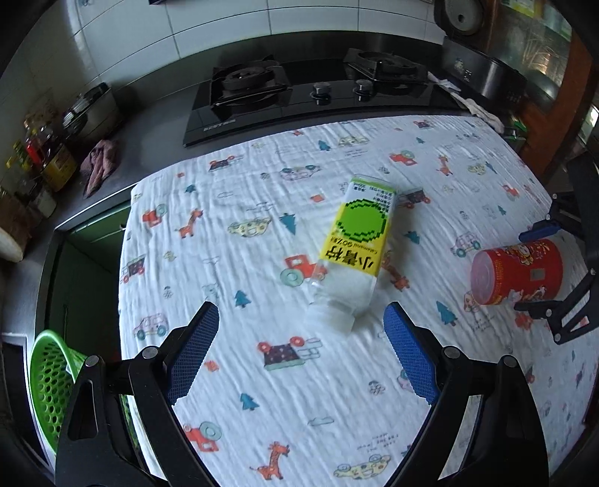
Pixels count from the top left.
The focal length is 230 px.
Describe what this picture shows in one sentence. A kitchen counter is partly covered by a patterned white cloth with a couple of packaged items on it, with robot grippers reaching in and a stove behind.
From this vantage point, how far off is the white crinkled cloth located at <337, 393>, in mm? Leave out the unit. 168
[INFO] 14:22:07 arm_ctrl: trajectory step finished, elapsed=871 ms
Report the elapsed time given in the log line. 871 ms
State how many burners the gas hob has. The gas hob has two burners.
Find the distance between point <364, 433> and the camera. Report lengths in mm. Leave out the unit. 145
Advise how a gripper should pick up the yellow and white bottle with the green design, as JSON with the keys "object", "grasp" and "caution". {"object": "yellow and white bottle with a green design", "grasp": "close the fingers across the narrow width of its body, near the middle", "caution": "squeeze gently so that it isn't crushed, and avoid catching the cloth underneath"}
